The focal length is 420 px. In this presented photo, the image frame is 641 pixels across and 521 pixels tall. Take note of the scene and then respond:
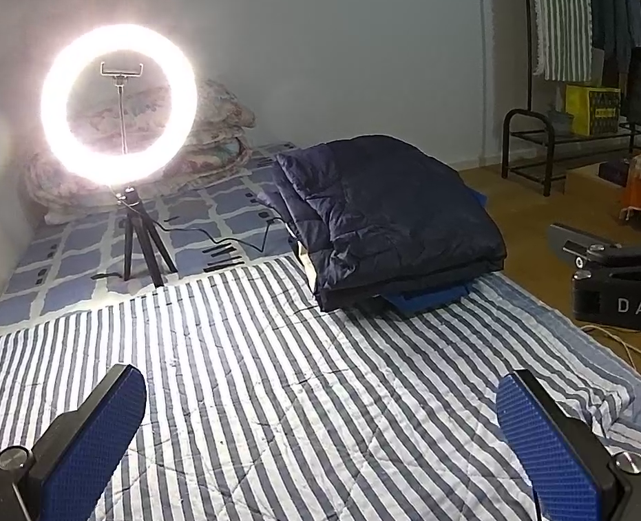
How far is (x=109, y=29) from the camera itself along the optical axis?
51.4 centimetres

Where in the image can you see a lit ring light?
(120, 103)

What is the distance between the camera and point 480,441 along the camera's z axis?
1.313ft

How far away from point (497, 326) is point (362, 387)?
8.86 inches

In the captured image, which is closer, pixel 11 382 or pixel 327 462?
pixel 327 462

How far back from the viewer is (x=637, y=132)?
210.4cm

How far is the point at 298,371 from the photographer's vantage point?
0.52 meters

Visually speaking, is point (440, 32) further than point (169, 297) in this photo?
Yes

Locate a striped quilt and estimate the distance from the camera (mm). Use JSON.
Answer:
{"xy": [288, 434], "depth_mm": 434}

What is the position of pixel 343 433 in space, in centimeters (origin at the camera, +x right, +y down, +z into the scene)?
(2.5, 18.6, 42.9)

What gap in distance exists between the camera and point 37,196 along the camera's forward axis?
1050 mm

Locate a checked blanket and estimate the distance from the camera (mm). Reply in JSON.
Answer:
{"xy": [68, 254], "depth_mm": 941}

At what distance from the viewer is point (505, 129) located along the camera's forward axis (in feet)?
6.44

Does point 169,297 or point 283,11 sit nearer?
point 169,297

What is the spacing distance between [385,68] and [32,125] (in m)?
1.54

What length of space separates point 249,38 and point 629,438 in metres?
1.78

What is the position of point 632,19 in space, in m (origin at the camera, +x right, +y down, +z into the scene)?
(1.633, -1.239, 1.472)

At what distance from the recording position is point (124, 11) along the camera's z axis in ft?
4.33

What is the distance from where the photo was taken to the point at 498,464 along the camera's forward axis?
0.37m

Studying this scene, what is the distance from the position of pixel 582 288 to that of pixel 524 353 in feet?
1.28
